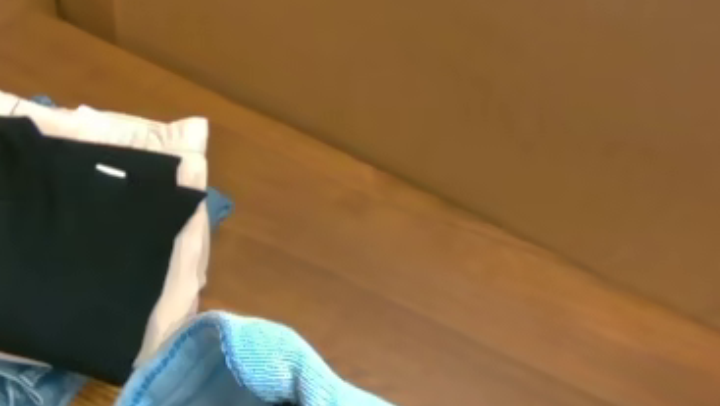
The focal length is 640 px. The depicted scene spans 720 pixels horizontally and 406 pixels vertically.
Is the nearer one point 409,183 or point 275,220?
point 275,220

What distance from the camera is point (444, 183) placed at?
77.4 cm

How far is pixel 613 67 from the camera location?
593 mm

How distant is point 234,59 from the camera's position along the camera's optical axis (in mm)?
748

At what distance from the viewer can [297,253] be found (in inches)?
27.01

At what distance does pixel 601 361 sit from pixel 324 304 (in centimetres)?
31.6

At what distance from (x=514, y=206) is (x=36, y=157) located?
0.52 m

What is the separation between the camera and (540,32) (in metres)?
0.59

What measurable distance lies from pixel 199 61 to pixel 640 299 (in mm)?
609

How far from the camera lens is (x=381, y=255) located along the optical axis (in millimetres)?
717

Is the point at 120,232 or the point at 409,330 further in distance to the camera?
the point at 409,330

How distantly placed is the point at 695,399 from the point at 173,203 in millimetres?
604

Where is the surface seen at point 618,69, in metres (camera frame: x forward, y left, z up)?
(0.593, -0.233, 0.120)

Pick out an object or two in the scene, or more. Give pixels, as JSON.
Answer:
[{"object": "blue hem", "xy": [256, 355]}]

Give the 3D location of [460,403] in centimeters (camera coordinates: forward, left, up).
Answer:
(64.0, -9.9, -20.0)

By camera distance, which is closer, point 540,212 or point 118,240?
point 118,240

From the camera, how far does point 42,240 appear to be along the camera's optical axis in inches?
19.52

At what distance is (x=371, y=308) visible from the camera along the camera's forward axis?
0.67 metres
